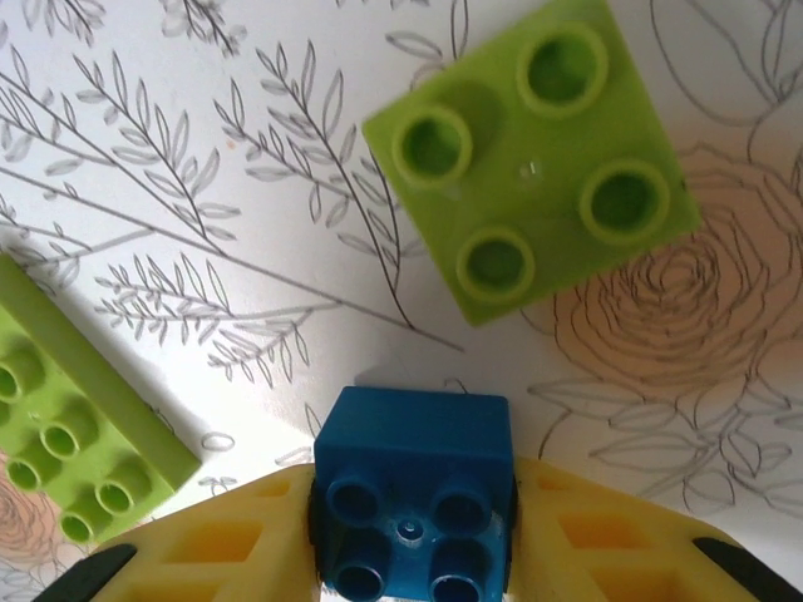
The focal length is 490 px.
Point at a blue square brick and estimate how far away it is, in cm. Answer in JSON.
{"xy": [414, 494], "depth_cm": 7.7}
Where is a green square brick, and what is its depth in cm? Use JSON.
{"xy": [531, 166], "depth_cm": 5.8}
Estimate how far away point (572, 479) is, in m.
0.08
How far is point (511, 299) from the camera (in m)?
0.06
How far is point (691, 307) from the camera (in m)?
0.08
